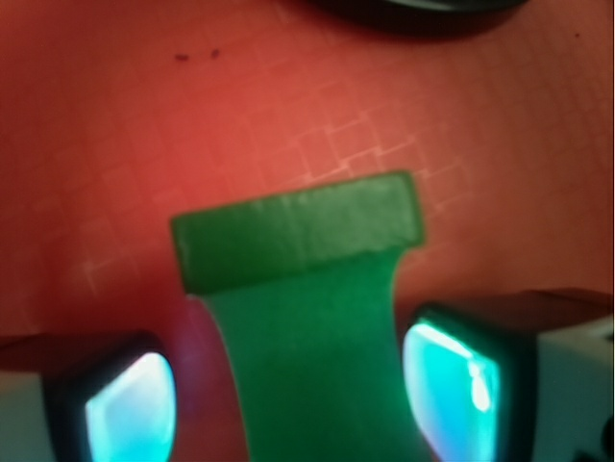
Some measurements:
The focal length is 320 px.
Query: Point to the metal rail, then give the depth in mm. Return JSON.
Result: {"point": null, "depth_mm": null}
Query: Where in the image do you see the dark green block, and how far from the camera (in mm)? Return JSON.
Result: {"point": [307, 317], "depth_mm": 70}
